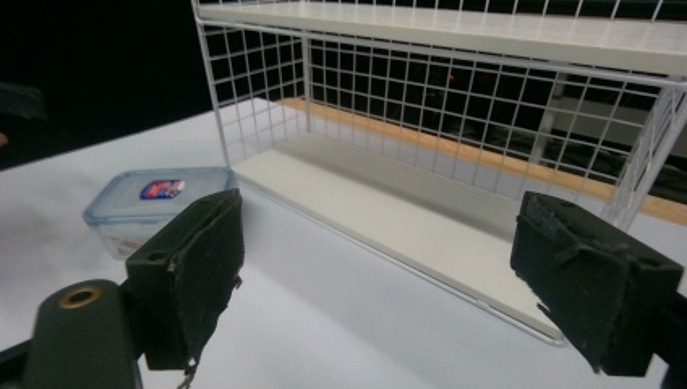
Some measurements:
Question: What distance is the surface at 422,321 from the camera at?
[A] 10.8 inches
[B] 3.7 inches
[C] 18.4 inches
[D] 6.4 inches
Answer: A

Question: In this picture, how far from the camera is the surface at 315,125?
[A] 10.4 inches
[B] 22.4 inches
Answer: B

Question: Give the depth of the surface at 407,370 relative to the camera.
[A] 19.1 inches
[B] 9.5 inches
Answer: B

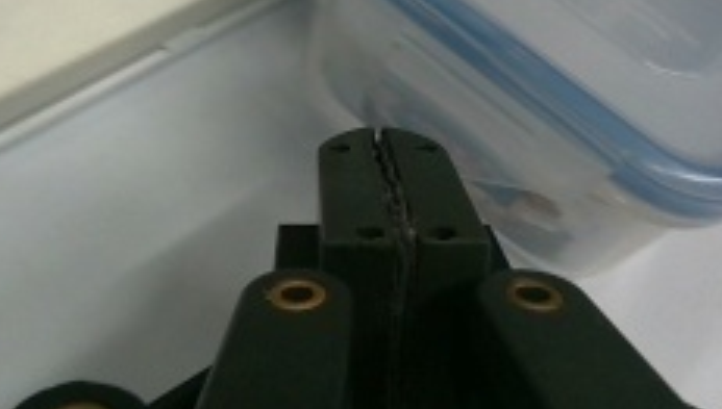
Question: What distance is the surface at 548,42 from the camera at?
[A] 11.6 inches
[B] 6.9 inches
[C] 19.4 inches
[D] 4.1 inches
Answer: D

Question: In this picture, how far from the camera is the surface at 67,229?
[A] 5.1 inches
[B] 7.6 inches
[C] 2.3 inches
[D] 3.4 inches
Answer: A

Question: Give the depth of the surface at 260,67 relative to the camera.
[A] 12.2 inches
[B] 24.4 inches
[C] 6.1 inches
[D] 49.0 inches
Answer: C

